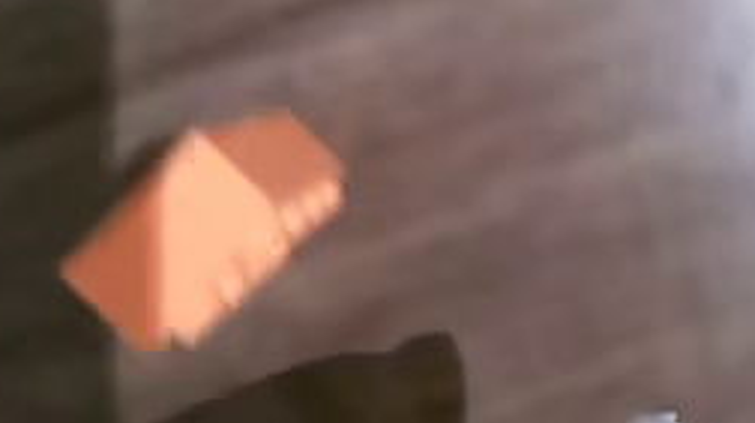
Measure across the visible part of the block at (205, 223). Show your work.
True size ≈ 1.3 cm
Opposite edges: (153, 171), (263, 281)
Size in pixels = √((263 − 153)² + (281 − 171)²) = 156 px
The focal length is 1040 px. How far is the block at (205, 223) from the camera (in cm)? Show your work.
Distance = focal length × true size ÷ size in pixels = 1040 × 1.3 ÷ 156 = 8.7 cm
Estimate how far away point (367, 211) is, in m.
0.123
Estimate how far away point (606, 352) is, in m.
0.122
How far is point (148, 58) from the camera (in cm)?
12.4
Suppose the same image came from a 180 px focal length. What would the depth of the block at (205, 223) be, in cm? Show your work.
Distance = focal length × true size ÷ size in pixels = 180 × 1.3 ÷ 156 = 1.5 cm
